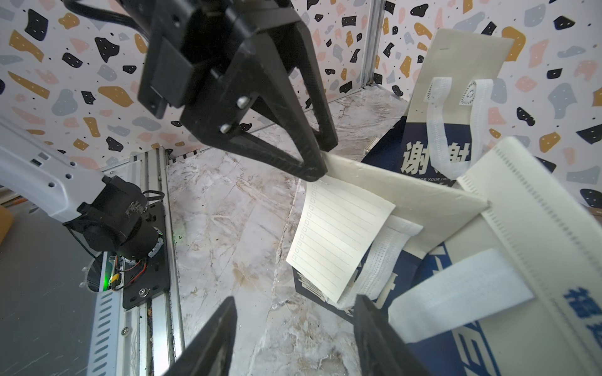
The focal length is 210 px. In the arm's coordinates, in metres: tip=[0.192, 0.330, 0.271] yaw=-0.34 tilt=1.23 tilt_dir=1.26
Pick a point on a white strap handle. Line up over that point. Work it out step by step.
White strap handle: pixel (384, 257)
Going straight down, the gripper lands at: (312, 371)
Offset right in the image ≈ 0.075 m
Offset up in the image ≈ 0.065 m
Image right, in the arm's axes = (cos(yaw), sin(yaw)) = (cos(-0.34), sin(-0.34)) = (0.943, -0.333)
Image up, in the arm's axes = (-sin(yaw), cos(yaw)) = (0.333, 0.943)
Move = offset right · image right + offset up · image up = 0.075 · (0.943, -0.333) + 0.065 · (0.333, 0.943) = (0.092, 0.036) m
Goal = tip + move = (0.192, 0.330) + (0.092, 0.036) = (0.284, 0.366) m
Distance to move = √(0.092² + 0.036²) = 0.099 m
Lined up already (within 0.02 m)? 0.099 ≥ 0.02, so no
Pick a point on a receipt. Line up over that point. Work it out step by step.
Receipt: pixel (339, 237)
Going straight down, the gripper lands at: (312, 371)
Offset right in the image ≈ 0.034 m
Offset up in the image ≈ 0.079 m
Image right, in the arm's axes = (cos(yaw), sin(yaw)) = (cos(-0.34), sin(-0.34)) = (0.943, -0.333)
Image up, in the arm's axes = (-sin(yaw), cos(yaw)) = (0.333, 0.943)
Move = offset right · image right + offset up · image up = 0.034 · (0.943, -0.333) + 0.079 · (0.333, 0.943) = (0.058, 0.063) m
Goal = tip + move = (0.192, 0.330) + (0.058, 0.063) = (0.250, 0.393) m
Distance to move = √(0.058² + 0.063²) = 0.086 m
Lined up already (within 0.02 m)? 0.086 ≥ 0.02, so no
